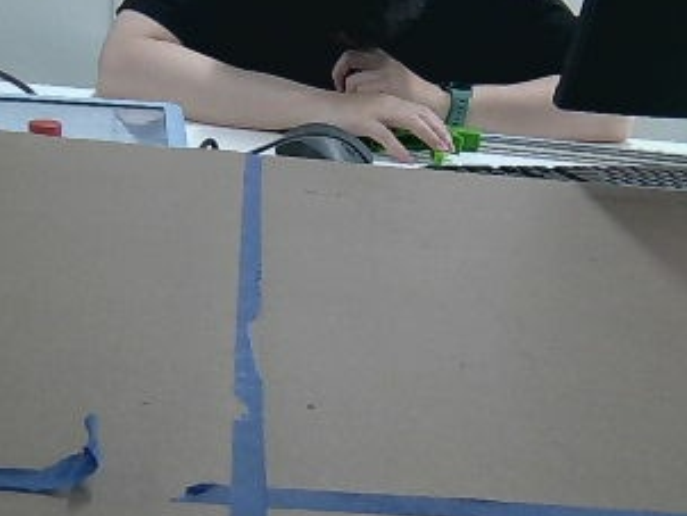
In camera coordinates, the surface at (155, 178) has a depth of 59.4 centimetres.
Comparing how far the surface at (381, 5) and the surface at (524, 305) are from the camera, the farther is the surface at (381, 5).
Of the surface at (381, 114) and the surface at (358, 271), the shallower in depth is the surface at (358, 271).
Of the surface at (576, 126) and the surface at (617, 337), the camera is farther from the surface at (576, 126).
The real-world distance between the surface at (358, 271) and the surface at (576, 126) is approximately 87.8 centimetres.
